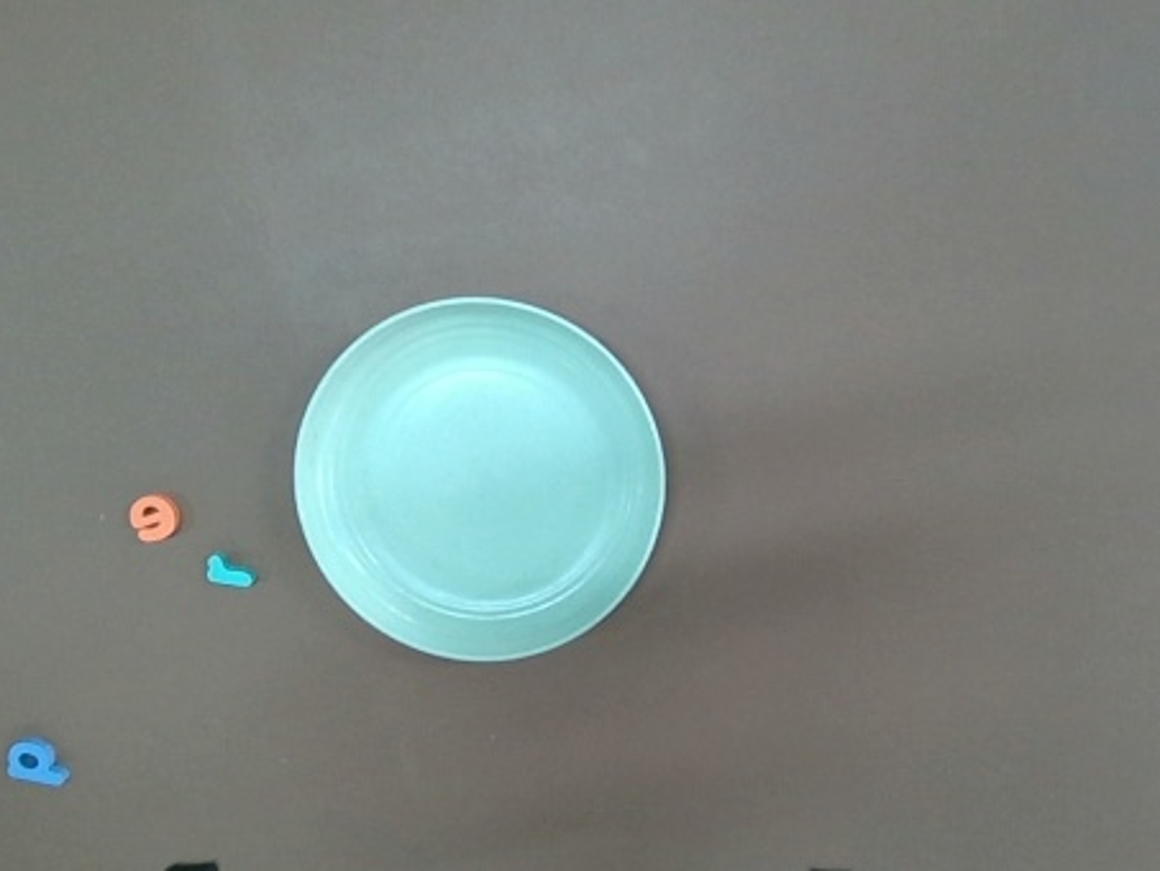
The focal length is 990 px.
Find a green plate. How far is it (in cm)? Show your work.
Position in the image: (480, 477)
Edges: (348, 347), (613, 612)
Span in pixels = sqrt((613 - 348)^2 + (612 - 347)^2) = 375 px
True span ≈ 20.0 cm
Distance from the camera = focal length * true span / span in pixels = 990 * 20.0 / 375 = 52.8 cm
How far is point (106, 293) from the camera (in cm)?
53.3
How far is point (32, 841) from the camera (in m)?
0.610
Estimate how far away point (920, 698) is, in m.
0.588
